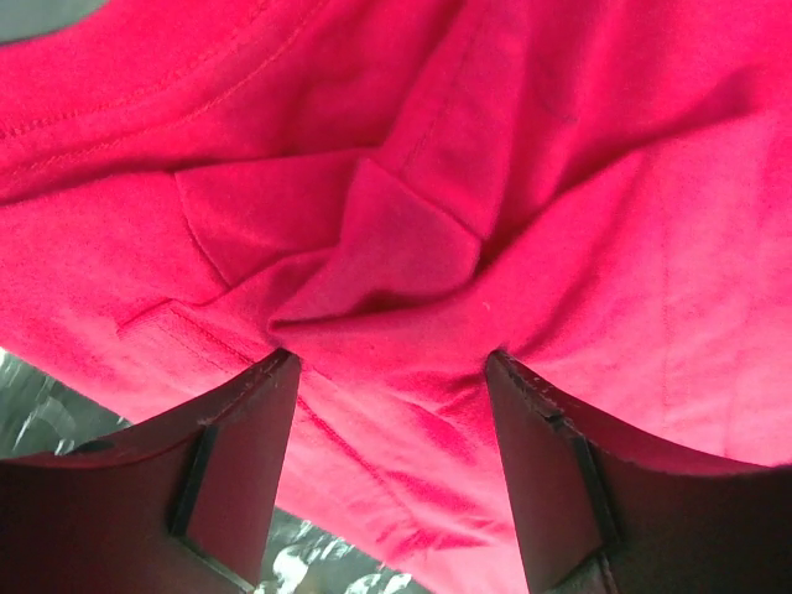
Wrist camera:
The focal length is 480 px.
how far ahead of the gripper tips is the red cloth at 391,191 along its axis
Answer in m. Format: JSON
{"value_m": 0.013}
